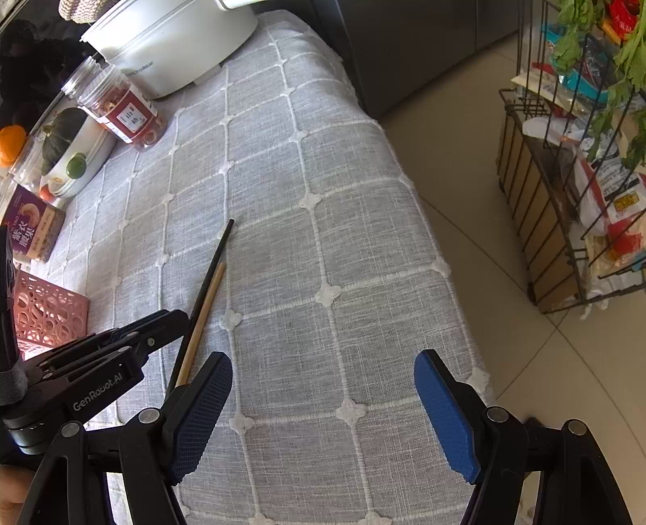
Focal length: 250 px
Would you say pixel (210, 325) sits under 11 cm away from the camera?
[A] No
[B] Yes

[A] No

Would you say the black chopstick located at (212, 268) sits under 10 cm away from the camera?
[A] No
[B] Yes

[A] No

Would you say pixel (149, 232) sits under 60 cm away from the camera?
[A] Yes
[B] No

[A] Yes

Would you say pixel (304, 39) sits under 13 cm away from the camera?
[A] No
[B] Yes

[A] No

Would you say pixel (528, 265) sits under 20 cm away from the camera?
[A] Yes
[B] No

[B] No

